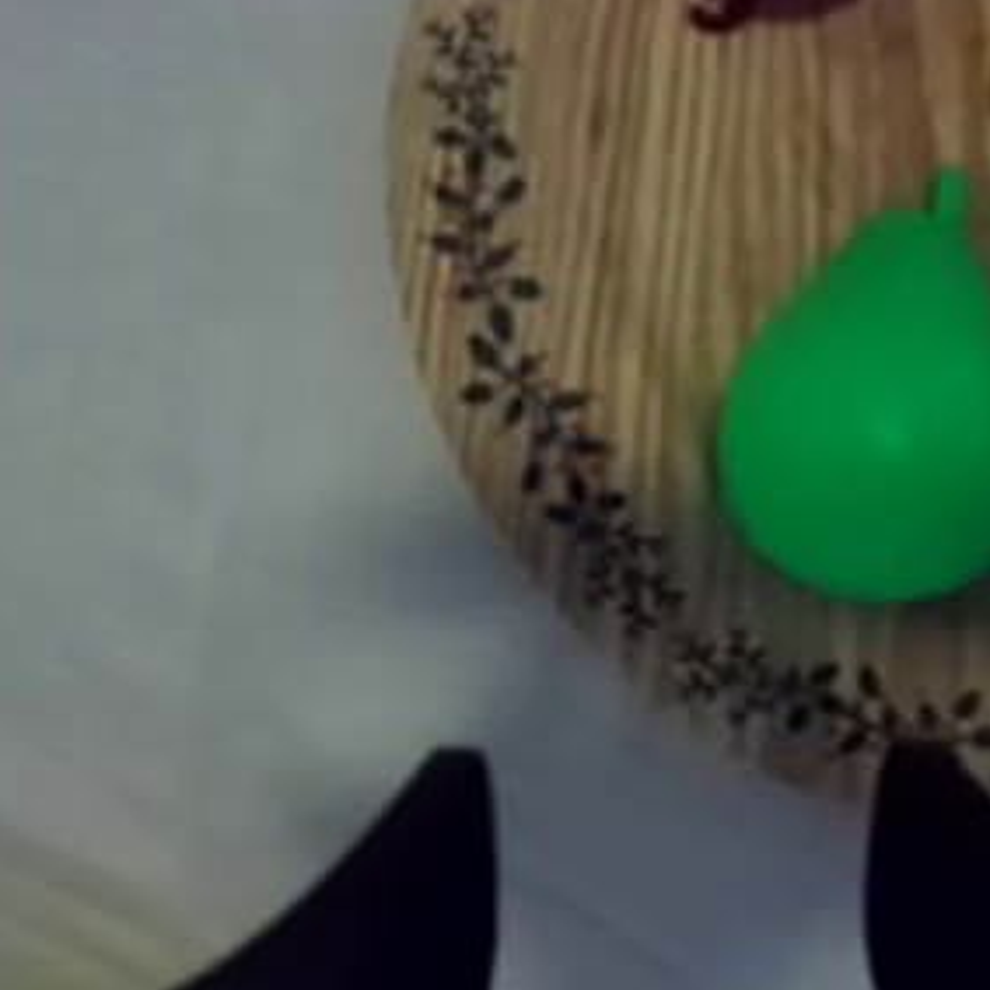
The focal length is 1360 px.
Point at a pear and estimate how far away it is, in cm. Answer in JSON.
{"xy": [883, 435], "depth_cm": 26.1}
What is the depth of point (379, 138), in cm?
33.0
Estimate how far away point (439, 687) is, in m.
0.353
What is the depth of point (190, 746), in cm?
37.1
